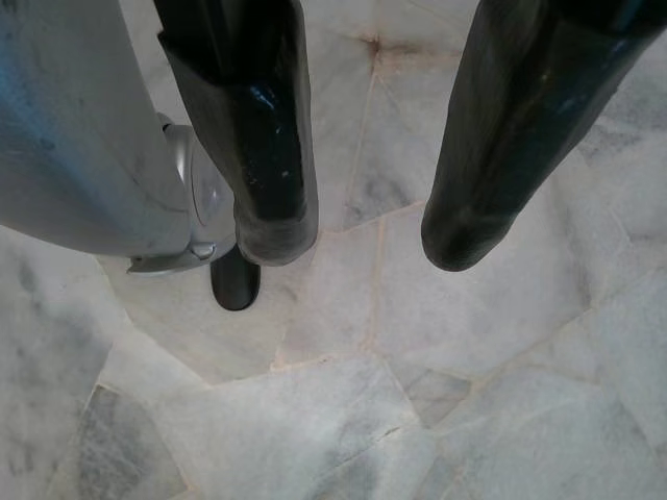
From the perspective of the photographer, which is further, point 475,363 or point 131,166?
point 475,363

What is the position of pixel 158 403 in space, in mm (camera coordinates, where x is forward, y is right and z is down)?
(595, -251, 218)

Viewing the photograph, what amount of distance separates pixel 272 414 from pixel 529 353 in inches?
15.47

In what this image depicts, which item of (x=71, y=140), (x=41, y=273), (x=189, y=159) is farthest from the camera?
(x=41, y=273)

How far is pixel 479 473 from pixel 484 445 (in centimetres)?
3.9

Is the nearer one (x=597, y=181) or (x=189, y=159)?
(x=189, y=159)

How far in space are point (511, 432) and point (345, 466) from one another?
24.7cm

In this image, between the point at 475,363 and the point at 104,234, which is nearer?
the point at 104,234

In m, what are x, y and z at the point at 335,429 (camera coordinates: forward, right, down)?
(0.603, -0.003, 0.258)

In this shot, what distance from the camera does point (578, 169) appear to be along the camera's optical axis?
2.147ft

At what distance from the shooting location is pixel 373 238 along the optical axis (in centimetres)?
62.8

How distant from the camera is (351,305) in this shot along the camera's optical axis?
24.56 inches

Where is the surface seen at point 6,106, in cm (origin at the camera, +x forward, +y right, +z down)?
(11.0, -8.6, -3.7)

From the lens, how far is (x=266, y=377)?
0.607 m

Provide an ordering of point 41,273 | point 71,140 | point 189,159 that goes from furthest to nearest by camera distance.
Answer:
point 41,273 > point 189,159 > point 71,140

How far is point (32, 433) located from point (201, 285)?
317mm

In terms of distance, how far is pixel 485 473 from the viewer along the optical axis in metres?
0.604

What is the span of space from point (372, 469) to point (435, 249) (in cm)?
58.8

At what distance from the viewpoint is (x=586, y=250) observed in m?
0.649

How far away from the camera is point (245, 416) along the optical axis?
0.597 m

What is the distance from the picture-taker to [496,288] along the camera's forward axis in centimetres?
63.6

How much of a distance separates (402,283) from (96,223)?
503 mm

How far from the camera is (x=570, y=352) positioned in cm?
63.8
